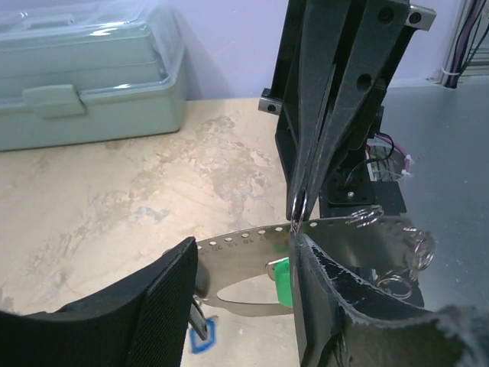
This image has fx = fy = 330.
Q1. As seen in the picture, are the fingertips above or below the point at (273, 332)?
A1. above

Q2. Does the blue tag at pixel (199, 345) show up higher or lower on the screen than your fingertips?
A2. lower

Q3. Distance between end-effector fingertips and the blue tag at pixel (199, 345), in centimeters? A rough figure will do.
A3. 28 cm

